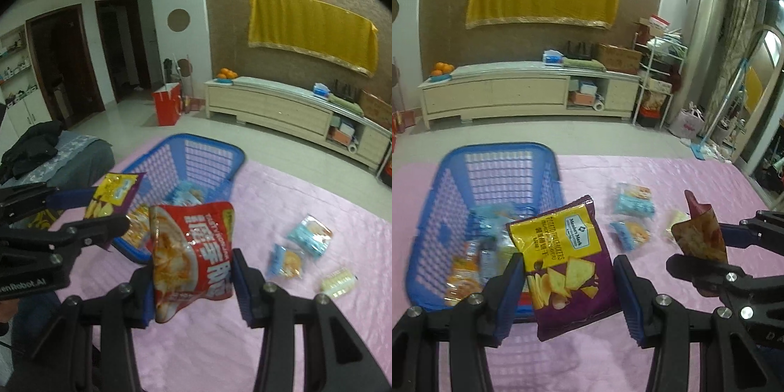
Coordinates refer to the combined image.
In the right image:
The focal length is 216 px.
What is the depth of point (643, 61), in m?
1.323
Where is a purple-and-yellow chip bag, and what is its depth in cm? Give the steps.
Location: (565, 268)
Endpoints: (527, 279), (609, 255)
Span in pixels = √((609 − 527)² + (279 − 255)²) = 85 px
Physical span ≈ 4.3 cm
Depth = focal length × physical span / span in pixels = 216 × 4.3 / 85 = 10.9 cm
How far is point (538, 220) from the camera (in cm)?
11.2
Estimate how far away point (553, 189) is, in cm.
26.8
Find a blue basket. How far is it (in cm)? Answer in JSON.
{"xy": [495, 156], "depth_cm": 31.2}
